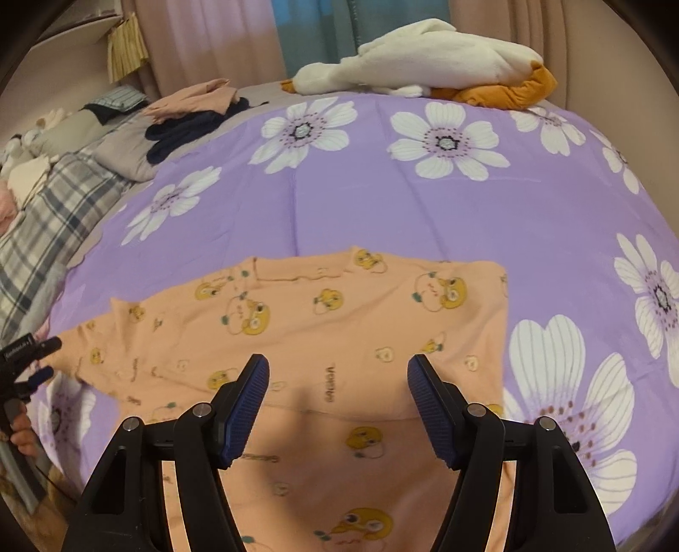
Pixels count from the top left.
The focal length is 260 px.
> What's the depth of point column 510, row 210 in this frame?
about 10.9 in
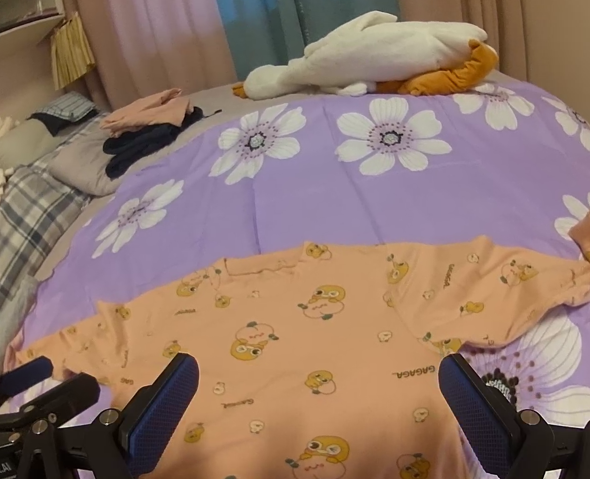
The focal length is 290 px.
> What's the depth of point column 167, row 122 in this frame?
about 28.2 in
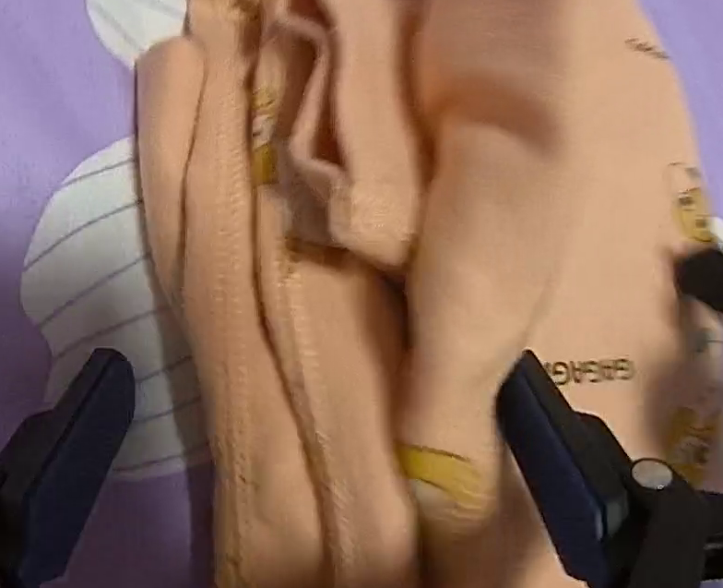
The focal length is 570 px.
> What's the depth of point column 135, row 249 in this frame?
about 4.6 in
